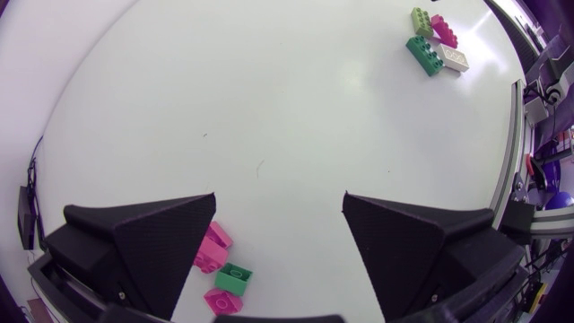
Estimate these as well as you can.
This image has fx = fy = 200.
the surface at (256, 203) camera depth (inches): 8.3
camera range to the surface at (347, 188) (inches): 8.2
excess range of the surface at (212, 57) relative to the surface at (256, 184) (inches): 1.7
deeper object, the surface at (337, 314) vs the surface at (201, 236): surface at (337, 314)
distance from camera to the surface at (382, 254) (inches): 2.6
